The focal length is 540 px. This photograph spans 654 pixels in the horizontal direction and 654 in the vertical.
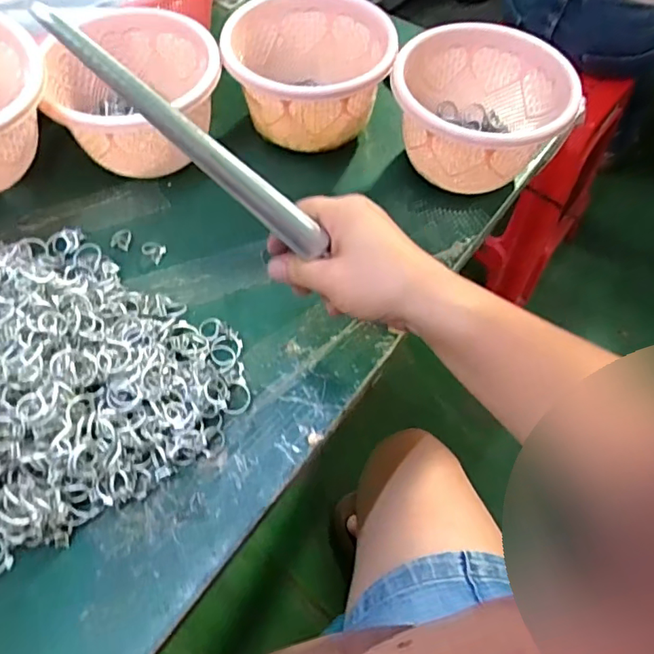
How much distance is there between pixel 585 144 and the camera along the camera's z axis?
36.09 inches

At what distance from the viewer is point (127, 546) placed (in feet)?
1.094

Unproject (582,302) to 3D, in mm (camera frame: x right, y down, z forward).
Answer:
(628, -59, 1326)

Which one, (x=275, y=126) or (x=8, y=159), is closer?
(x=8, y=159)

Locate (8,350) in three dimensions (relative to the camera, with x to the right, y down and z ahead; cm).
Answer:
(-20.8, 1.5, 35.3)

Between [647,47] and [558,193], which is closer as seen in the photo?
[647,47]

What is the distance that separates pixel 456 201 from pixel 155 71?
0.306 m

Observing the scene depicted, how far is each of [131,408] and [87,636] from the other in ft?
0.431

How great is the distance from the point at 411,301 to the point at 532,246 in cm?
90.2

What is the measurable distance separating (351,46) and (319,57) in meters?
0.034

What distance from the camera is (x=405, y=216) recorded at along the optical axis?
0.476 meters

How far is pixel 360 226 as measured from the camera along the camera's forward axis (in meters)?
0.311

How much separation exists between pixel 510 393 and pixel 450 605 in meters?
0.230

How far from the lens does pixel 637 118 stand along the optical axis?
1.445 m

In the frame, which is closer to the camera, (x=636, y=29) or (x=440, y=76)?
(x=440, y=76)

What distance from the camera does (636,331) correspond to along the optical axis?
48.54 inches

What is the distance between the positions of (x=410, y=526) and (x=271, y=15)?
49.5 centimetres

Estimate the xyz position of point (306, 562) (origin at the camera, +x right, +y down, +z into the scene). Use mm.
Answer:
(-38, 435, 999)

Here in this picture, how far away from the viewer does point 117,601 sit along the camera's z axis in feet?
1.046

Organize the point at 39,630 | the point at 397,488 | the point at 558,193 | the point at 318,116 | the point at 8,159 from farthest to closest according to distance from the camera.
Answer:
the point at 558,193 → the point at 397,488 → the point at 318,116 → the point at 8,159 → the point at 39,630

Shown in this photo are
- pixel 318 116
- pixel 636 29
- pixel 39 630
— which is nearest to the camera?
pixel 39 630

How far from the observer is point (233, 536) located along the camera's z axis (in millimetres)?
341

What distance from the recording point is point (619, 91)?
91.4 cm
